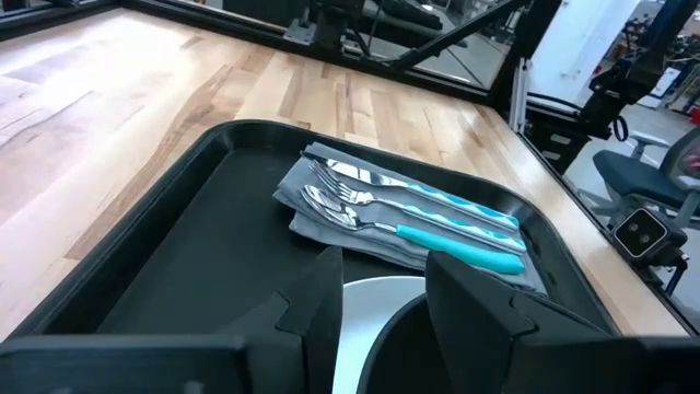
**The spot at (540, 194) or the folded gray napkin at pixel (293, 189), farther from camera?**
spot at (540, 194)

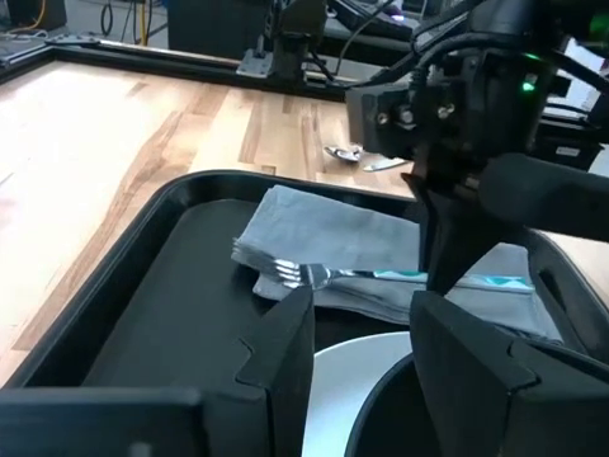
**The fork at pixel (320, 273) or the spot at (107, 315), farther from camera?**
fork at pixel (320, 273)

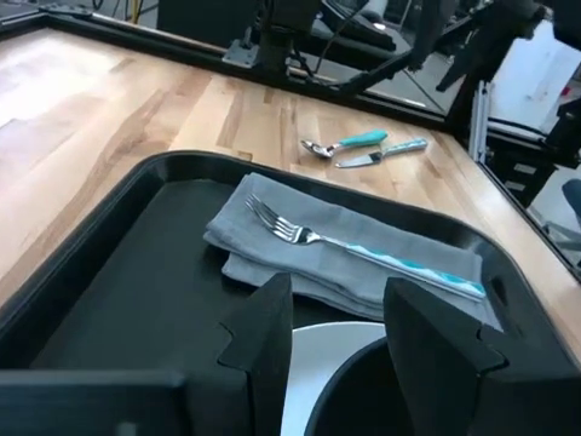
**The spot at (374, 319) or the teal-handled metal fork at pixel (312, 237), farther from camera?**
teal-handled metal fork at pixel (312, 237)

